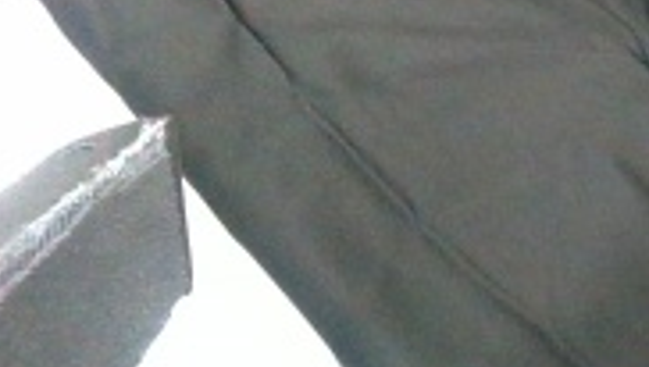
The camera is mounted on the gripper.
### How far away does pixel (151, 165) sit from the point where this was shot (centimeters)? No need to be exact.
Estimated at 8cm.

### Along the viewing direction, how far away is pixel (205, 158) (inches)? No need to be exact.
I'd say 6in.

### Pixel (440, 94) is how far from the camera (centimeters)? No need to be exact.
Looks like 16cm.

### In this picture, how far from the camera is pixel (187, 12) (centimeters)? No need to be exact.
Around 17cm.

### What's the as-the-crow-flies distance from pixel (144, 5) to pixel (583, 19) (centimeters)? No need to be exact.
Around 10cm.

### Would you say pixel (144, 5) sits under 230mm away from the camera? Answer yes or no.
Yes.

